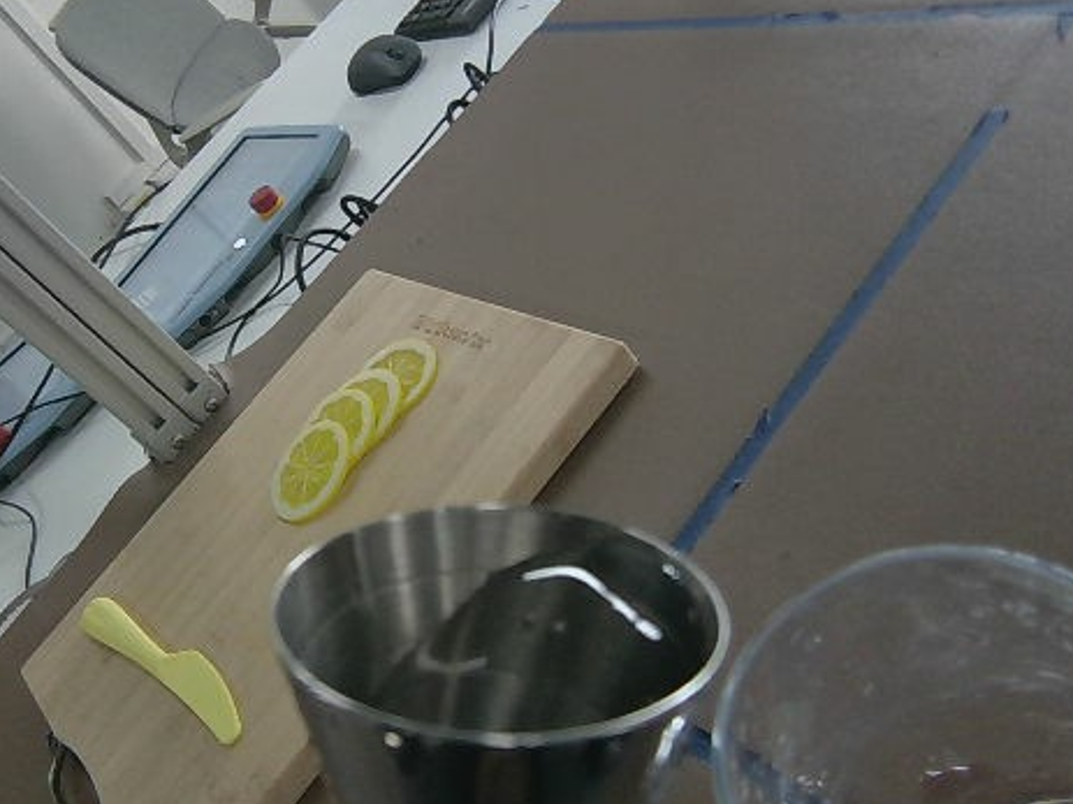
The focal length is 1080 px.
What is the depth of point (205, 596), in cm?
58.0
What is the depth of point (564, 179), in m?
0.670
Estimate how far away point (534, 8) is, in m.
1.111
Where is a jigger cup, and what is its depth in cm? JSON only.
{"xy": [501, 707], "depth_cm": 18.8}
